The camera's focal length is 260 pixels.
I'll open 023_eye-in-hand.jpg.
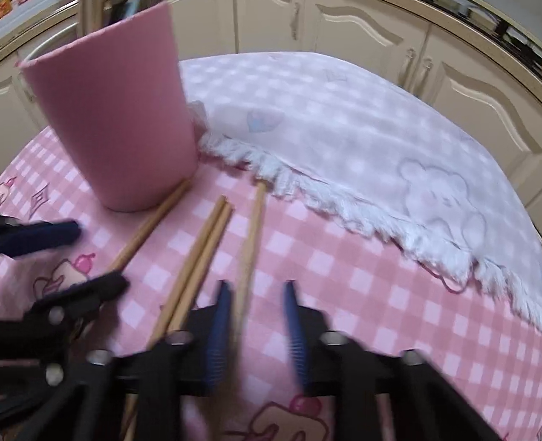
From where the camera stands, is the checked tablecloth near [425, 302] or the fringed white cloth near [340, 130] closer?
the checked tablecloth
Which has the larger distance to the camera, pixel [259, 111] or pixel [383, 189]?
pixel [259, 111]
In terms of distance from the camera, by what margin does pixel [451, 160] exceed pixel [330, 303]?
approximately 0.056 m
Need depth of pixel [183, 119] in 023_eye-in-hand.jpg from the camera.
approximately 0.135 m
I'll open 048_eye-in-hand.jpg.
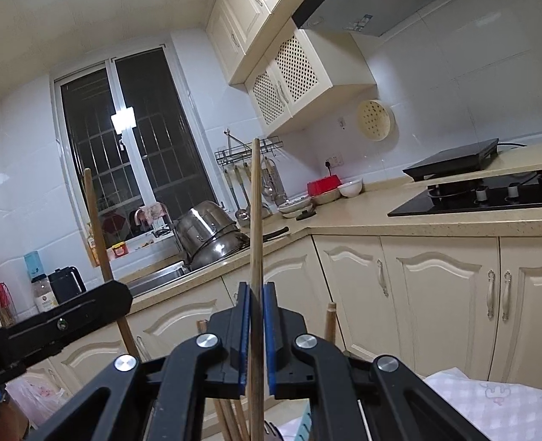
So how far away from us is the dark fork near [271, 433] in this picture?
approximately 0.145 m
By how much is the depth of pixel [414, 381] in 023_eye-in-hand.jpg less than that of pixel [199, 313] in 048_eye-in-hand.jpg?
0.901 m
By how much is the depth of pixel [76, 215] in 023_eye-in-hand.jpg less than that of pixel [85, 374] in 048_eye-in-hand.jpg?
0.593 m
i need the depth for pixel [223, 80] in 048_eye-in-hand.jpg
approximately 1.626 m
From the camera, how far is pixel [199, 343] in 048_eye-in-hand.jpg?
approximately 0.074 m
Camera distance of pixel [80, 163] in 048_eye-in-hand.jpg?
approximately 1.313 m
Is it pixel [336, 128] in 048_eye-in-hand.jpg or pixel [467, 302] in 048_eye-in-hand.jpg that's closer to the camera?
pixel [467, 302] in 048_eye-in-hand.jpg
